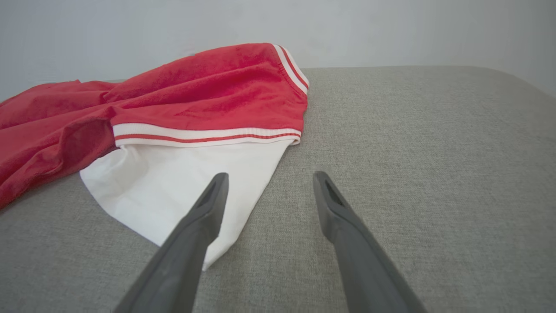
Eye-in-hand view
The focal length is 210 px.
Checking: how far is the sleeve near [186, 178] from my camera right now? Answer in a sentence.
Seen from the camera, the sleeve near [186, 178] lies at a depth of 16.9 centimetres.

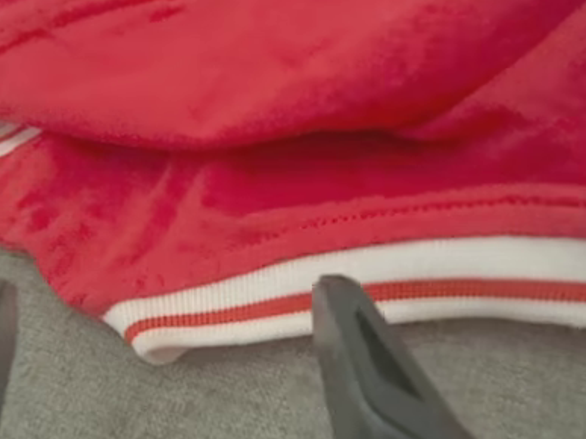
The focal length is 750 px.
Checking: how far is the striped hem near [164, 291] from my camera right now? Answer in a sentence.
Seen from the camera, the striped hem near [164, 291] lies at a depth of 14.4 centimetres.

